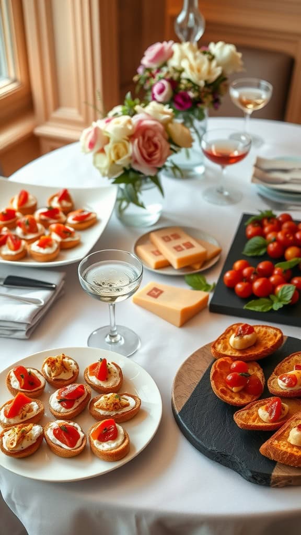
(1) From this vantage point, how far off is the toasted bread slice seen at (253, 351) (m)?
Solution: about 1.19 metres
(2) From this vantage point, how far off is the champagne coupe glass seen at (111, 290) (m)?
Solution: about 1.16 metres
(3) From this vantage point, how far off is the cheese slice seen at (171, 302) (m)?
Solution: about 1.30 metres
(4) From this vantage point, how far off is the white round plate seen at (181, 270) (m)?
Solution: about 1.38 metres
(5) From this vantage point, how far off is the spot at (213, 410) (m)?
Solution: about 1.13 metres
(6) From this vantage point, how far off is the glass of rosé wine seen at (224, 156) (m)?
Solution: about 1.51 metres
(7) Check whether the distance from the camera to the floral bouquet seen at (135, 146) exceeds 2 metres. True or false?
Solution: false
